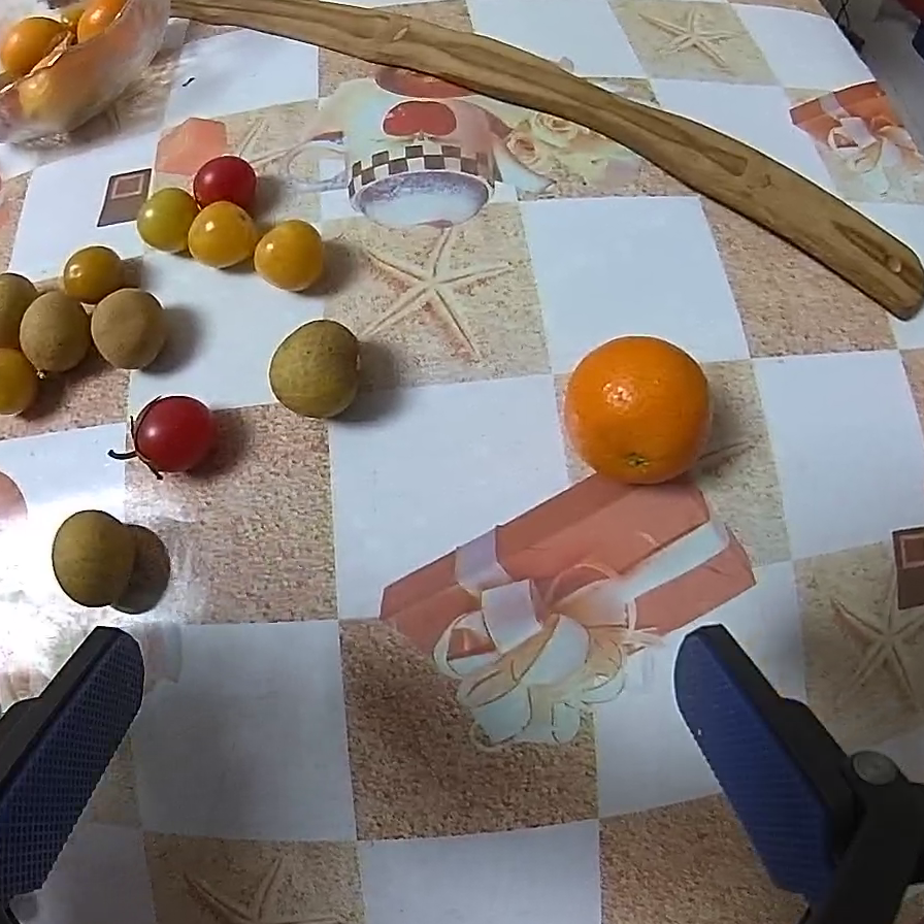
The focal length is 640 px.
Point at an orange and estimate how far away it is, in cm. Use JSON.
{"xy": [636, 402], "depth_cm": 14.0}
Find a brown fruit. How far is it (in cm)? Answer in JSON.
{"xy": [52, 327], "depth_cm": 17.6}
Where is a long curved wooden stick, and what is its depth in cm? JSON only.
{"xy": [717, 164], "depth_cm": 18.5}
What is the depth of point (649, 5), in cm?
22.2
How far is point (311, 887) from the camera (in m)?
0.145
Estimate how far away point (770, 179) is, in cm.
18.2
